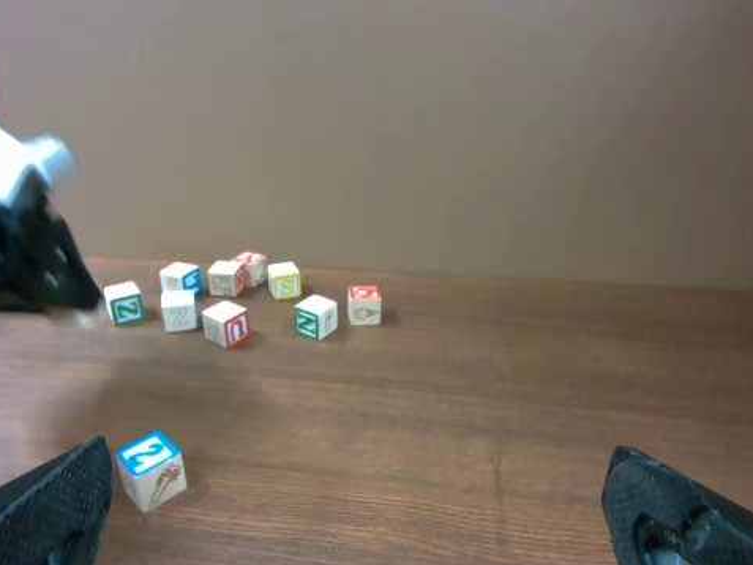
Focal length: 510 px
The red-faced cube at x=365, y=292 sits 51.4 centimeters from the camera.
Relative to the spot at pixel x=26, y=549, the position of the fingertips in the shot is higher.
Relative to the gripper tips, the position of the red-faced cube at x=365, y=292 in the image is higher.
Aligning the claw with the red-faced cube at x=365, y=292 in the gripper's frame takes 0.5 centimeters right and 15.1 centimeters down.
